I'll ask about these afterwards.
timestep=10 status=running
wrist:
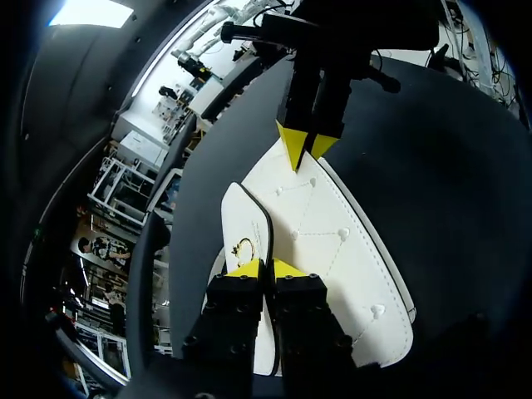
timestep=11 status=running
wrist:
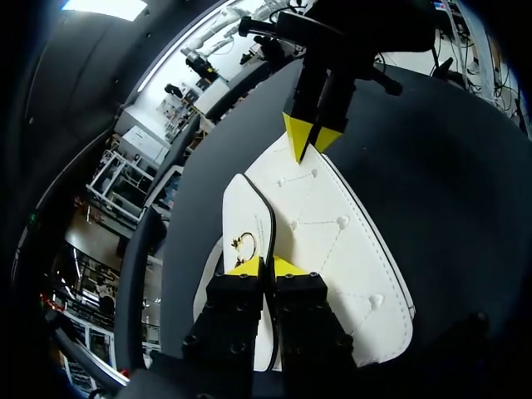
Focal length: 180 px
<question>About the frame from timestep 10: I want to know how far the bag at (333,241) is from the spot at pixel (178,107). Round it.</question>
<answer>18 ft</answer>
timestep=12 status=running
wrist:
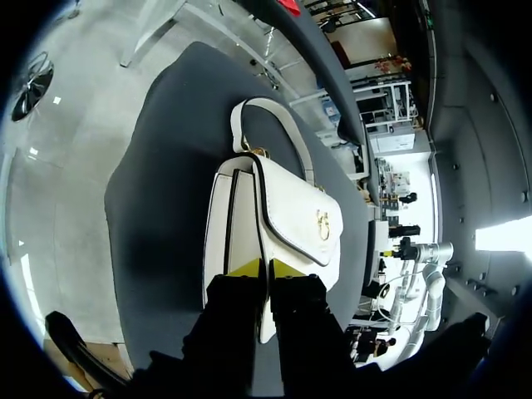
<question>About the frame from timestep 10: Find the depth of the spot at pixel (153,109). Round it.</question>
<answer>13 ft</answer>
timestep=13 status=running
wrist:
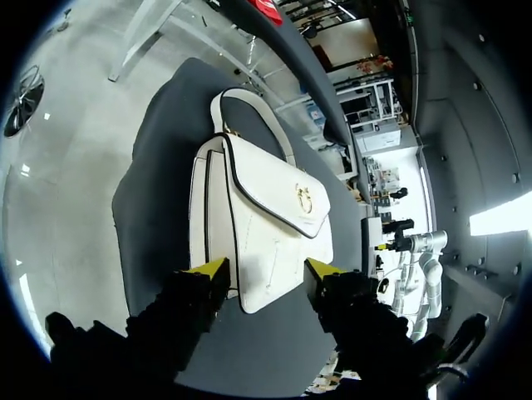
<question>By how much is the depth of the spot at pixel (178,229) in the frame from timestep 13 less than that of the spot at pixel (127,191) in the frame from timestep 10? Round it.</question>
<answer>9 ft</answer>
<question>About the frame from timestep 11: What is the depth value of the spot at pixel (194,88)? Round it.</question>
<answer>13 ft</answer>
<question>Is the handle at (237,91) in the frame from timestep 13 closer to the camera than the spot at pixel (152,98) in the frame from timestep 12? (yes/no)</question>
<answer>No</answer>
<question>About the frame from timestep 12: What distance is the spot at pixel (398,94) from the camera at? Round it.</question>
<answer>7 ft</answer>
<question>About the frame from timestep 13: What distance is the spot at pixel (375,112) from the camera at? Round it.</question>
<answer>10 ft</answer>
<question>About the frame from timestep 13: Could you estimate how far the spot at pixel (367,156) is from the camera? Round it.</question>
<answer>15 ft</answer>
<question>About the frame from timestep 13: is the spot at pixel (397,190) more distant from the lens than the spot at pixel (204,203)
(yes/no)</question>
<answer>Yes</answer>
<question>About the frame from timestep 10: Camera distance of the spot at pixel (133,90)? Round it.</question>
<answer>11 ft</answer>
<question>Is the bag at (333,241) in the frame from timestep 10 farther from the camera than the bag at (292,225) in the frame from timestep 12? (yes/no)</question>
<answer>No</answer>
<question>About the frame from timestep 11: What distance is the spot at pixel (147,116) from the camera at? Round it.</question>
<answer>13 ft</answer>
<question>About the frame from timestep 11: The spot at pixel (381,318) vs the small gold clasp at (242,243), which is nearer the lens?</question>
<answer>The spot at pixel (381,318)</answer>
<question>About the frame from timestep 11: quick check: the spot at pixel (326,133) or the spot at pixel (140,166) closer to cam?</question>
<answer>The spot at pixel (326,133)</answer>
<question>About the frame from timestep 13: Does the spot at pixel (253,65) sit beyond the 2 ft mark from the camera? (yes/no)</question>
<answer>Yes</answer>
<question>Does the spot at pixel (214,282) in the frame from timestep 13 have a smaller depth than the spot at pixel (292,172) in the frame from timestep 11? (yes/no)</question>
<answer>Yes</answer>
